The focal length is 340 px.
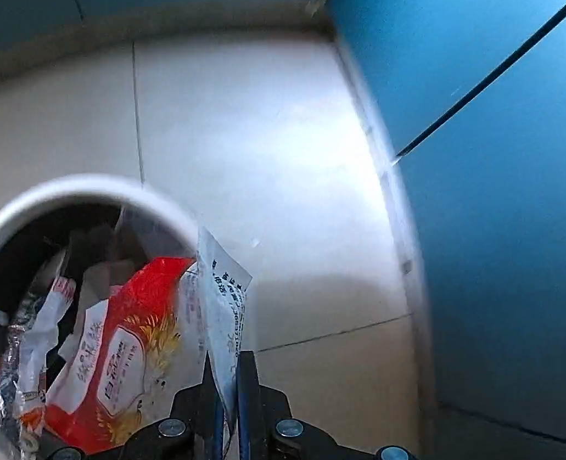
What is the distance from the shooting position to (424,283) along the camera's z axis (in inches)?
18.45

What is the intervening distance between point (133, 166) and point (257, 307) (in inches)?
12.21

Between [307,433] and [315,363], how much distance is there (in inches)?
18.21

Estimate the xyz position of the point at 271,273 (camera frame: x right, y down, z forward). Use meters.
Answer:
(-0.018, 0.068, 0.526)

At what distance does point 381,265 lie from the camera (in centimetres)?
56.5

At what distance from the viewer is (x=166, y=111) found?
56.3cm

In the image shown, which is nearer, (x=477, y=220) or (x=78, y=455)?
(x=78, y=455)

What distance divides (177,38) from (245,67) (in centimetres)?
16.6

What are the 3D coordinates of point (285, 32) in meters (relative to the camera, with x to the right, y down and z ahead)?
(0.022, -0.433, 0.650)

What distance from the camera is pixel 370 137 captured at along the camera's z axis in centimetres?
62.4

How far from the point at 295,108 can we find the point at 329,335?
40.6 centimetres

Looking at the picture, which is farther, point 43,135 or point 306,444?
point 43,135

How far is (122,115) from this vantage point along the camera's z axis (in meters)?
0.541

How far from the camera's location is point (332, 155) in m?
0.597

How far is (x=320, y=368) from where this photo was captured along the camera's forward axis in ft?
1.653

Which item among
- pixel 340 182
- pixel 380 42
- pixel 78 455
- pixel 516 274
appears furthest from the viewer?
pixel 340 182

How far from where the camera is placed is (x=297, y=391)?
0.488 m

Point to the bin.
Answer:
(23, 214)
